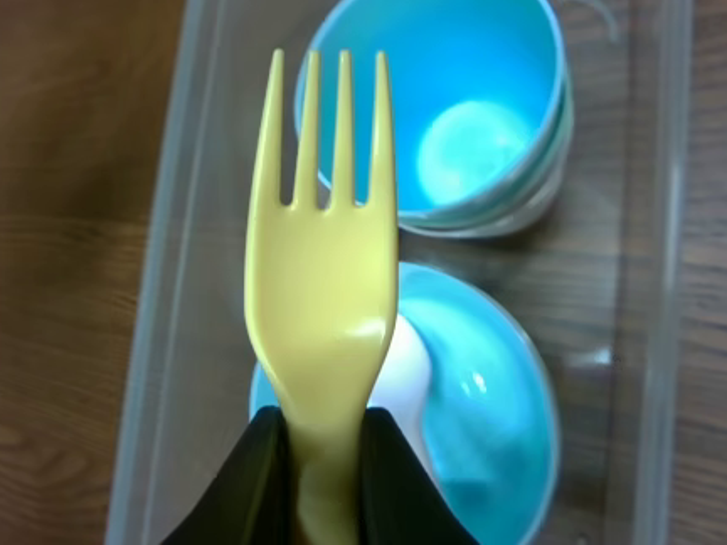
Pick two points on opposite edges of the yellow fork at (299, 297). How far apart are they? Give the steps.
Actual span ≈ 2.6 cm
Opposite edges: (246, 297), (396, 297)
Span in the image = 396 - 246 = 150 px
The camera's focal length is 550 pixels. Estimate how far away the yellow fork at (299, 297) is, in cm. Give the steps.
Depth = focal length · actual span / span in the image = 550 · 2.6 / 150 = 9.5 cm
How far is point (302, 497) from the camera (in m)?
0.083
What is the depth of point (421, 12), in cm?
16.9
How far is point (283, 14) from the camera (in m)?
0.341
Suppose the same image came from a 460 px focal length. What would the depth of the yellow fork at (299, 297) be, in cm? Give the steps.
Depth = focal length · actual span / span in the image = 460 · 2.6 / 150 = 8.0 cm
